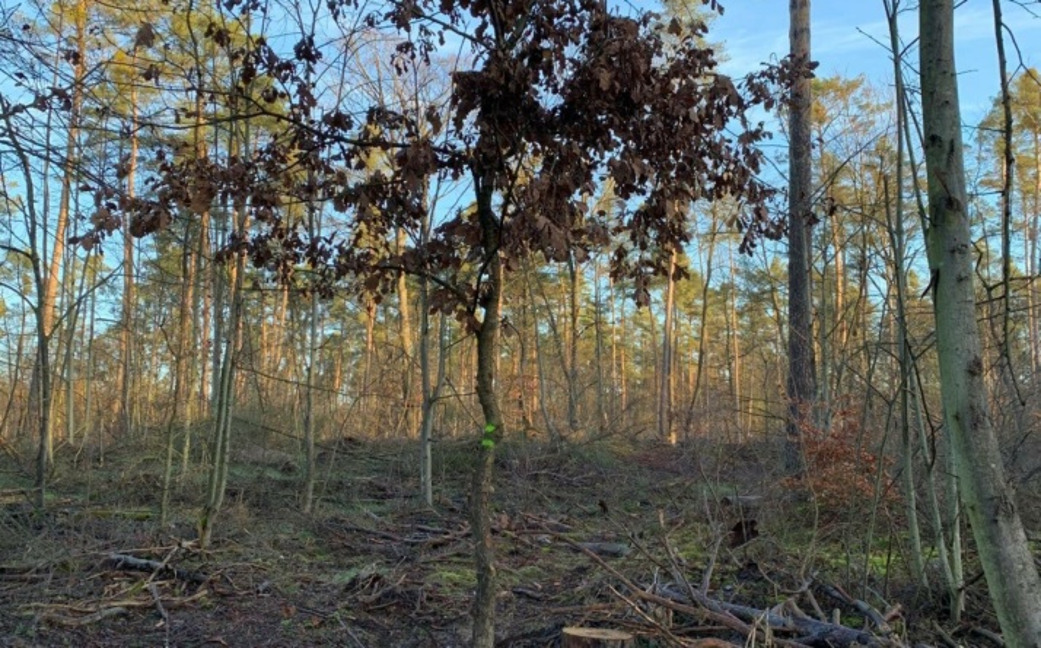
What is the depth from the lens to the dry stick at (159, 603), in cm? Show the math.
Edge pixels: (149, 581), (168, 629)
Actual size parallel to the image plane ≈ 36.0 cm
Apparent size = √((168 − 149)² + (629 − 581)²) = 52 px
Focal length ≈ 710 px
Distance from the camera = focal length × actual size / apparent size = 710 × 36.0 / 52 = 491.5 cm
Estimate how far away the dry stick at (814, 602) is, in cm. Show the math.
Edge pixels: (805, 588), (824, 621)
Actual size parallel to the image plane ≈ 22.4 cm
Apparent size = √((824 − 805)² + (621 − 588)²) = 38 px
Distance from the camera = focal length × actual size / apparent size = 710 × 22.4 / 38 = 418.5 cm
